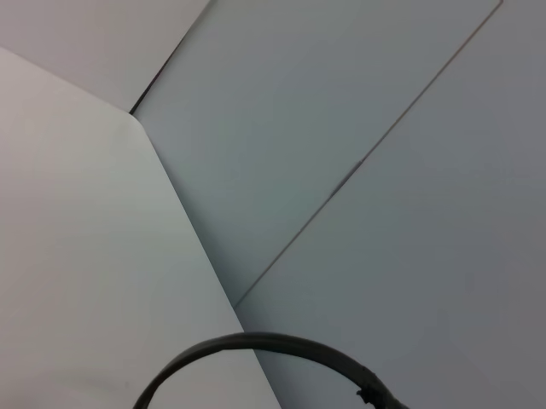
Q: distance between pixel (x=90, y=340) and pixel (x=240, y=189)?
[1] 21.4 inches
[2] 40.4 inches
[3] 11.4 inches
3

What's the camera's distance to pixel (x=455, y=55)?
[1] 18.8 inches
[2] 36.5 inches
1

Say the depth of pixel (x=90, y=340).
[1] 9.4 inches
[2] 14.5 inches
2

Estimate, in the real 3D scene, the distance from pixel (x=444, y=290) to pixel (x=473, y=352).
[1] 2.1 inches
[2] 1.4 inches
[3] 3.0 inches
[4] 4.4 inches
1

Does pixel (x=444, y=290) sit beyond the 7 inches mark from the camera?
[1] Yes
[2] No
1

